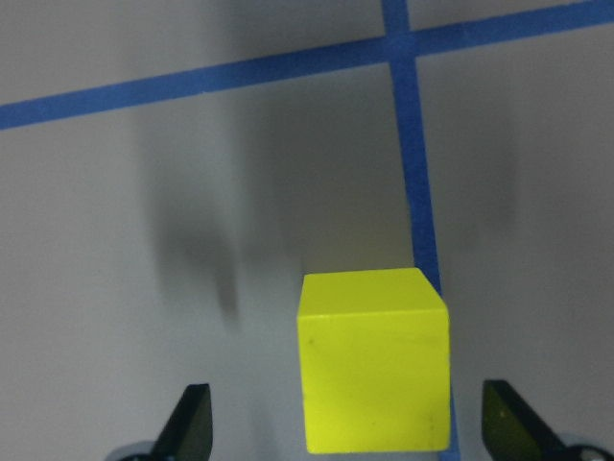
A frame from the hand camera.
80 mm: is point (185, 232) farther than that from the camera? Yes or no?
Yes
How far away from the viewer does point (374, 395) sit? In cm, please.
14.9 cm
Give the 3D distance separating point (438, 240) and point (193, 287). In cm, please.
10.8 cm
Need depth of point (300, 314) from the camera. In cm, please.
14.8 cm
